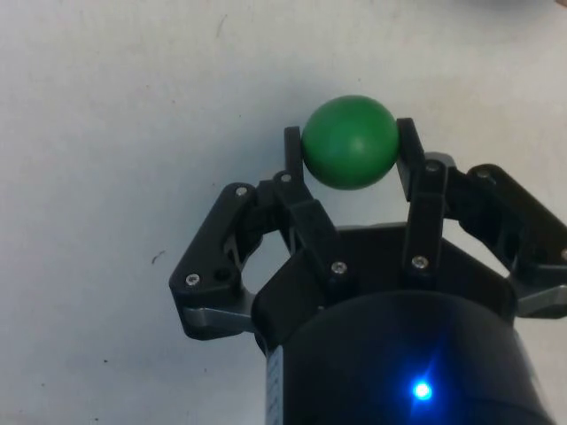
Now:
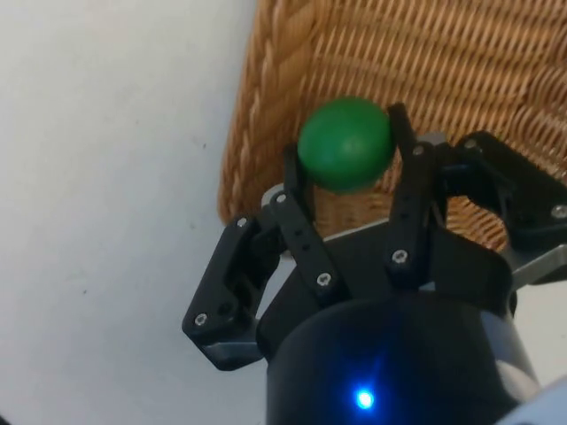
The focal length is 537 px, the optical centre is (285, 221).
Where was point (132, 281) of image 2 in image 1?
out of view
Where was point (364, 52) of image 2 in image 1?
out of view
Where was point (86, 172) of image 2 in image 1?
out of view
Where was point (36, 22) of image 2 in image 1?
out of view
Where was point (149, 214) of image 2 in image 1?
out of view
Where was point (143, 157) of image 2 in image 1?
out of view
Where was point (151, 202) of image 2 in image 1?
out of view
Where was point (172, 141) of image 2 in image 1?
out of view
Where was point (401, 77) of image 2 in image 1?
out of view
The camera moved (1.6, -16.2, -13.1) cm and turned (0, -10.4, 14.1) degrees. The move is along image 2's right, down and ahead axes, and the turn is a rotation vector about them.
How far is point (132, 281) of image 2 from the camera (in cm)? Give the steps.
Match in image 1: out of view, so can't triangulate
Depth by eye: about 42.3 cm
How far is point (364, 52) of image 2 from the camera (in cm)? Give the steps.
Match in image 1: out of view, so can't triangulate
Depth by eye: about 29.8 cm
